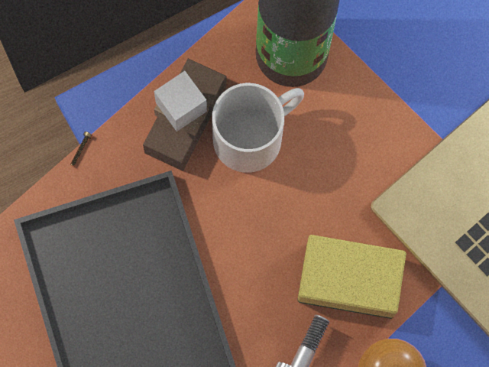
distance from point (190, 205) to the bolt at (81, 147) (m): 0.15
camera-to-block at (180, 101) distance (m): 1.55
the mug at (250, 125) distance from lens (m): 1.65
